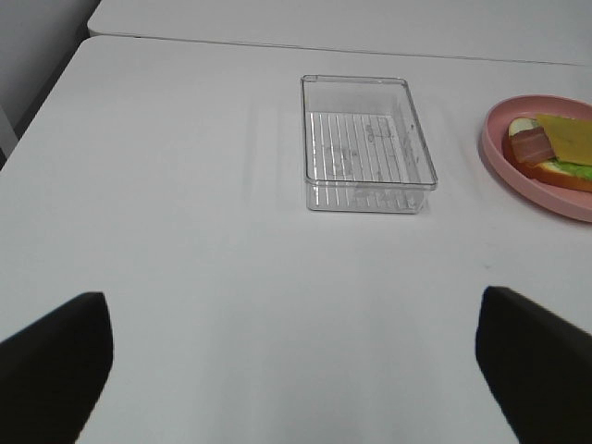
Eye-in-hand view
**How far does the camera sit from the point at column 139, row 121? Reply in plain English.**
21.8 in, roughly.

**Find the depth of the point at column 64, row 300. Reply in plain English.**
I'd estimate 15.3 in.

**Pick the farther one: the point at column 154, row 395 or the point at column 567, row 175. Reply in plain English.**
That's the point at column 567, row 175.

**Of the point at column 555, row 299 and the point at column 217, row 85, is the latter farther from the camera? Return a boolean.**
true

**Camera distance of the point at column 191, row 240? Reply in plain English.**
I'd estimate 17.4 in.

